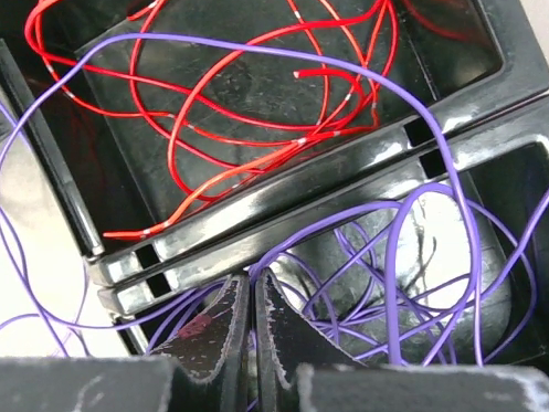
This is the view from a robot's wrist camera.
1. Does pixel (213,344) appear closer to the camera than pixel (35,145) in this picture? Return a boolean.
True
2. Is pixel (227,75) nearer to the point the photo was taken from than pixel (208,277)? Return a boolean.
False
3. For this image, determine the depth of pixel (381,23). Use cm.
About 18.7 cm.
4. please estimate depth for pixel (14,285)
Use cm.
About 23.5 cm.
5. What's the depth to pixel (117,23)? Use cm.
About 20.5 cm.
